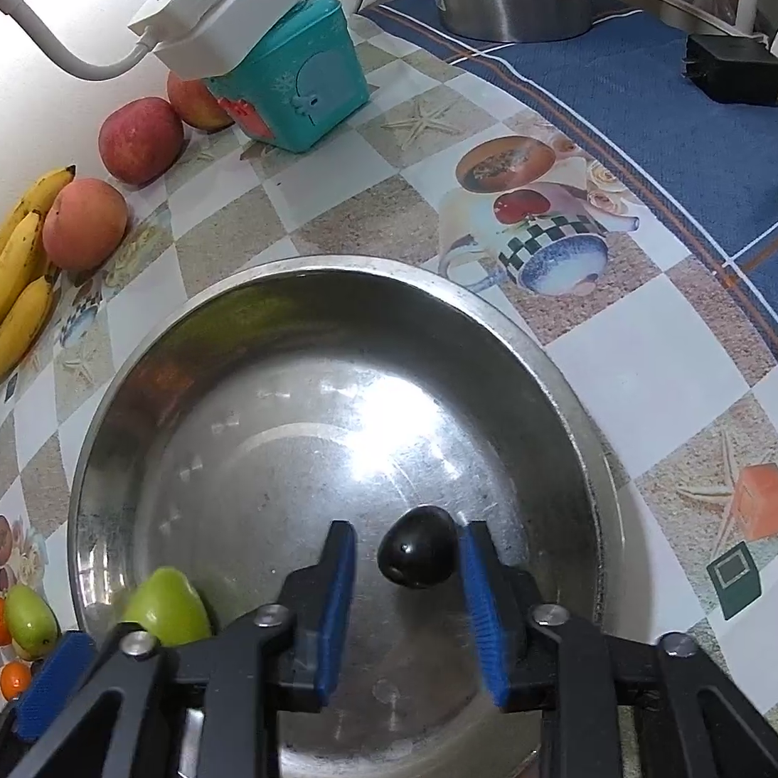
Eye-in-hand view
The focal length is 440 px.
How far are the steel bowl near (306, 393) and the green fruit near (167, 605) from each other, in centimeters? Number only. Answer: 10.8
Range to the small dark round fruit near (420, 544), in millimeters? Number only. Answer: 113
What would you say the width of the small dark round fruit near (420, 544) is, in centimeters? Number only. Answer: 2.1
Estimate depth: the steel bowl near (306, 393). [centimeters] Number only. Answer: 17.9
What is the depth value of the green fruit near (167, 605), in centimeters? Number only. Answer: 14.8
